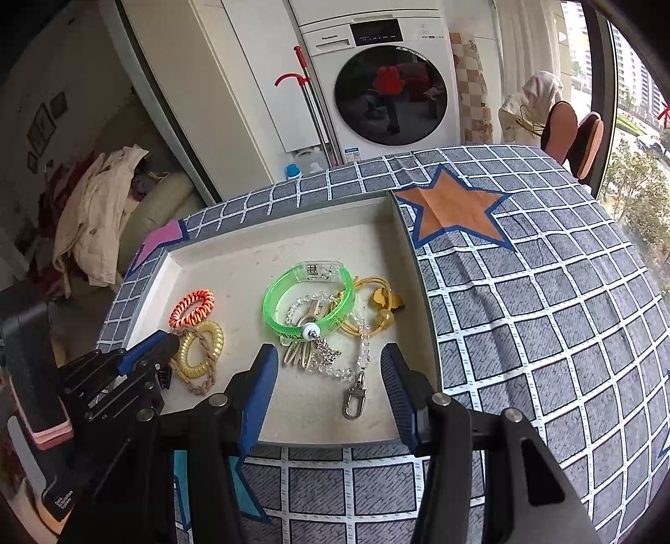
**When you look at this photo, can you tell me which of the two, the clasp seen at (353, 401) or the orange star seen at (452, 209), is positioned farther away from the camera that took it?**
the orange star

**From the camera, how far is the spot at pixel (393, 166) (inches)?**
approximately 12.5 in

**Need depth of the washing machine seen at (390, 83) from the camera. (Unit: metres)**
approximately 0.800 m

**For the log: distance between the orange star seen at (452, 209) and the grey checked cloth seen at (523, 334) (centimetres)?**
approximately 15.1 cm

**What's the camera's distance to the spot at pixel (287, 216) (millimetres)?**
approximately 256 mm

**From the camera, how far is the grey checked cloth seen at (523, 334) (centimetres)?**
approximately 14.4 cm

